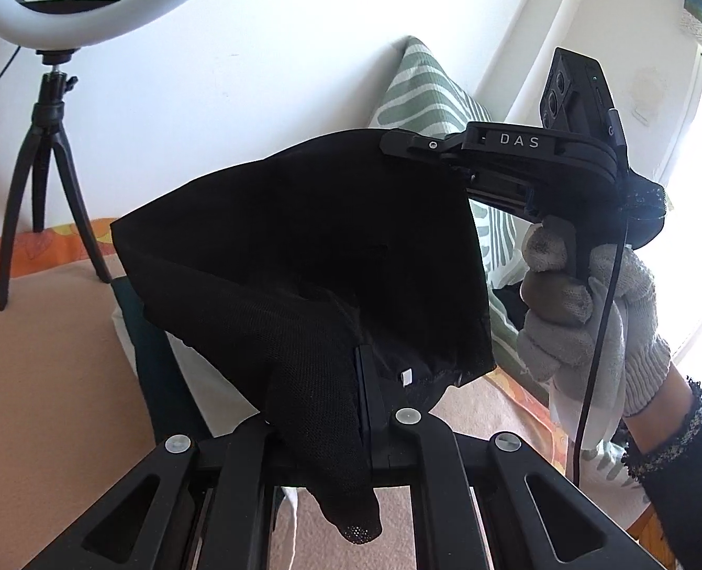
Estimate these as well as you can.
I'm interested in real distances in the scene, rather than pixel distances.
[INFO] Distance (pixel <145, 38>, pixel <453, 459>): 40.0 cm
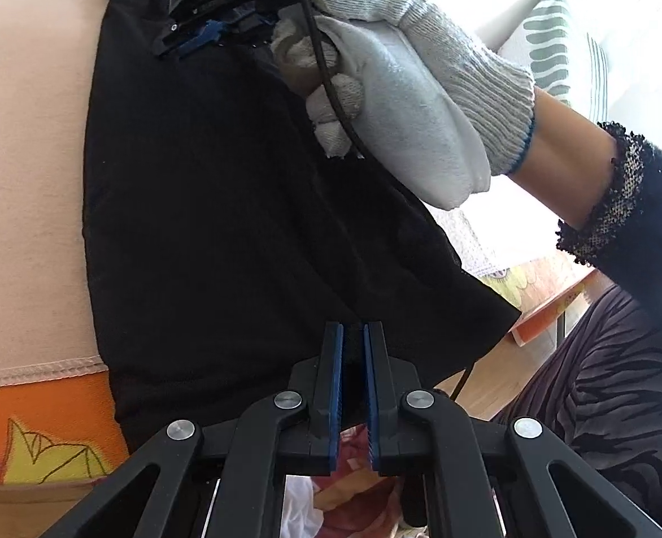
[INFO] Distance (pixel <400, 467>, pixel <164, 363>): 8.2 cm
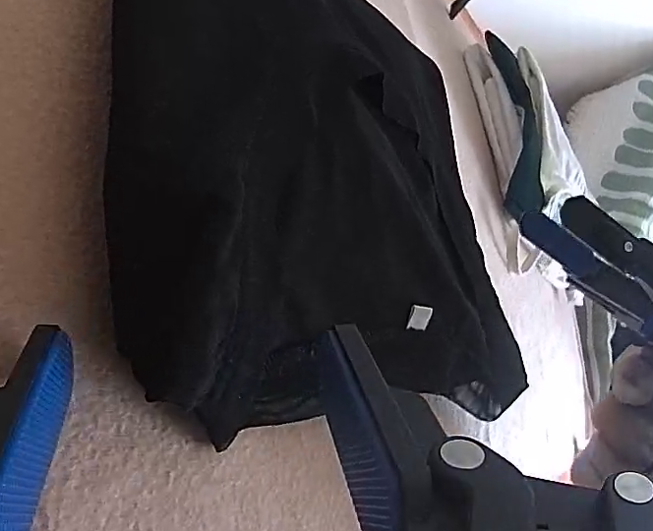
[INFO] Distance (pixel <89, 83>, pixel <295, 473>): 12.4 cm
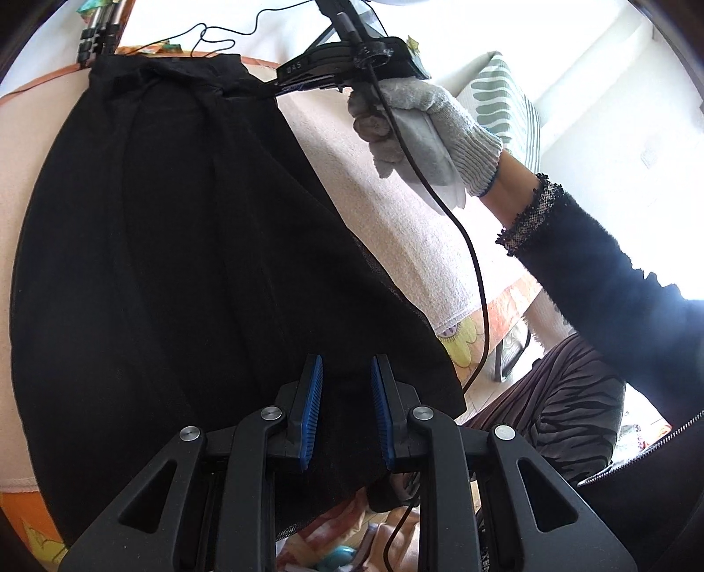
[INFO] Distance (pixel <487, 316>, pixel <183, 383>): 24.5 cm
